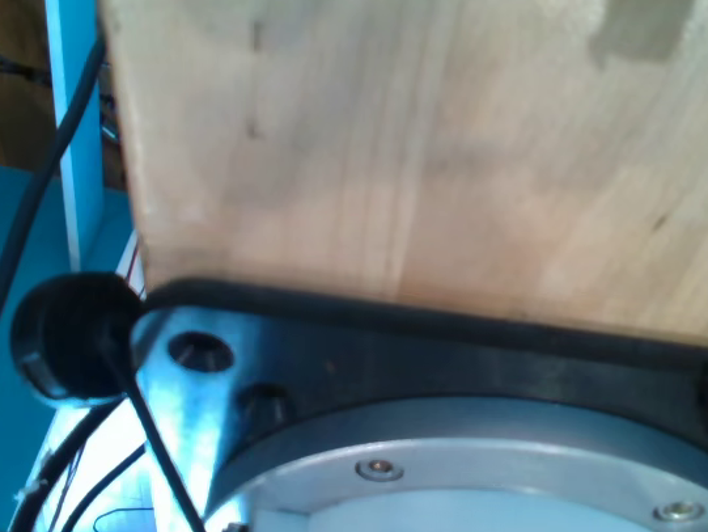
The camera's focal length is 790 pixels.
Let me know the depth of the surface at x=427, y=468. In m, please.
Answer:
0.14 m
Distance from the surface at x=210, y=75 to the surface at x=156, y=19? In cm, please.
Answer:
1 cm
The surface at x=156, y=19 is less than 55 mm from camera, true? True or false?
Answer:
false
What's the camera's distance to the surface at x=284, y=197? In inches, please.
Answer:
5 in
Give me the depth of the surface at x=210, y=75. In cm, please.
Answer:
11 cm
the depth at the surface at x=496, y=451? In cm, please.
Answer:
13 cm
